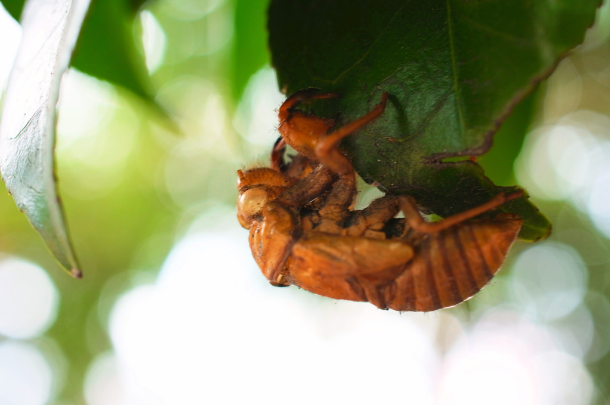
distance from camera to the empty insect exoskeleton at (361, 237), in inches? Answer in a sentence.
The empty insect exoskeleton at (361, 237) is at a depth of 2.3 inches.
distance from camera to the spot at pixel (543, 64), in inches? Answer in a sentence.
The spot at pixel (543, 64) is at a depth of 1.7 inches.
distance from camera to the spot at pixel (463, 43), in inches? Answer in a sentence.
The spot at pixel (463, 43) is at a depth of 1.9 inches.
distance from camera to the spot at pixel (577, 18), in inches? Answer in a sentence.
The spot at pixel (577, 18) is at a depth of 1.7 inches.
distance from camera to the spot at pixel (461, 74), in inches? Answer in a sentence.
The spot at pixel (461, 74) is at a depth of 1.8 inches.
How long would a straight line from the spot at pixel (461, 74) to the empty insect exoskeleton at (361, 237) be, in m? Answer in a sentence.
Measured point to point, the spot at pixel (461, 74) and the empty insect exoskeleton at (361, 237) are 0.019 metres apart.
